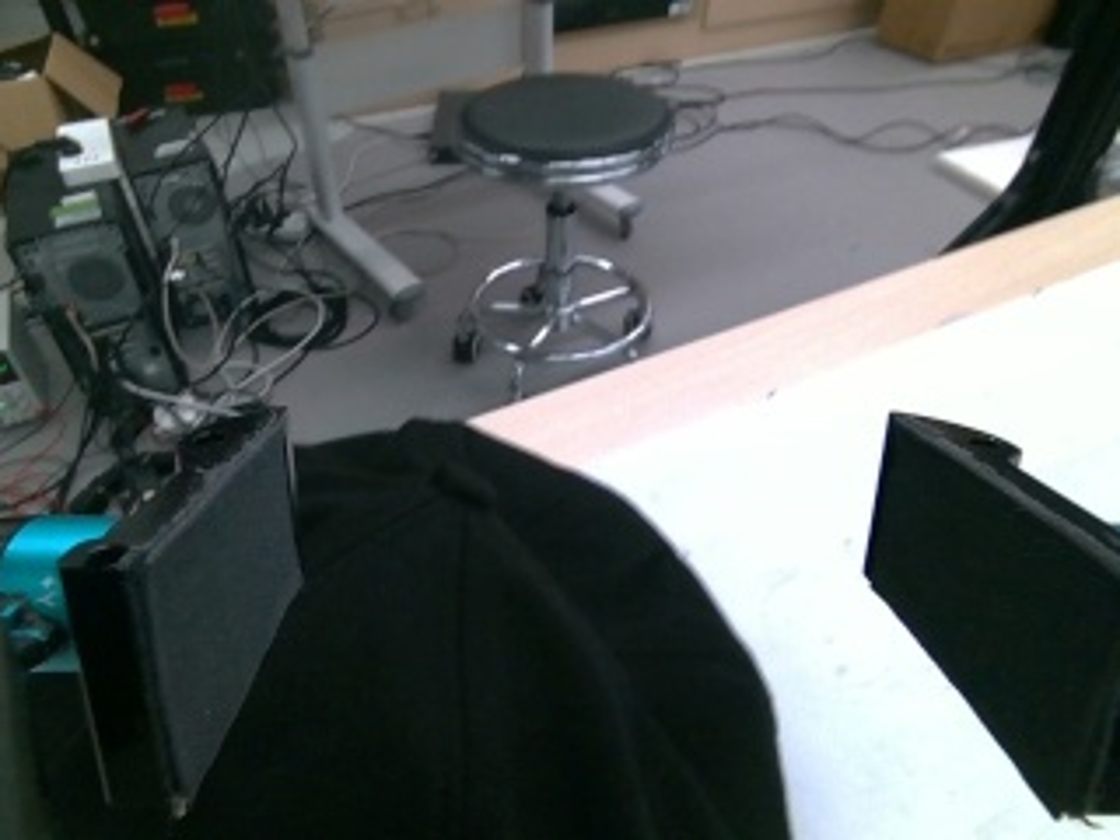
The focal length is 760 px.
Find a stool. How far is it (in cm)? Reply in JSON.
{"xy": [558, 131], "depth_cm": 103.4}
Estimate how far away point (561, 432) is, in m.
0.40
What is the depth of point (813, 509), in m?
0.34
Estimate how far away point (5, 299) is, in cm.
137.1
